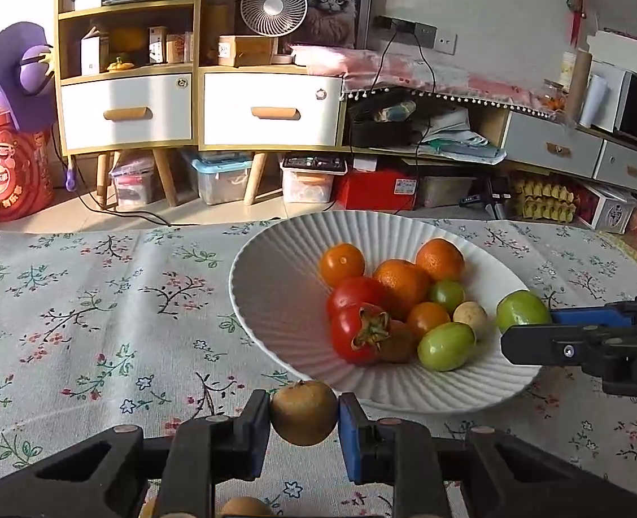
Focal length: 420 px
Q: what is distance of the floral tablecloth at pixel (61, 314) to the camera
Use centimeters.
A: 25.7cm
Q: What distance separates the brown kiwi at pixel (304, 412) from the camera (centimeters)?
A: 12.9cm
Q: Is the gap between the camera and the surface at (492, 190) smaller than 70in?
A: yes
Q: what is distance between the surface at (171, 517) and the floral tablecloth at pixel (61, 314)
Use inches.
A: 10.0in
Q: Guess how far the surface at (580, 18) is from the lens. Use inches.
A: 48.1in
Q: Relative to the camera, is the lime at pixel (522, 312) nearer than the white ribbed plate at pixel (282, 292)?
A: yes
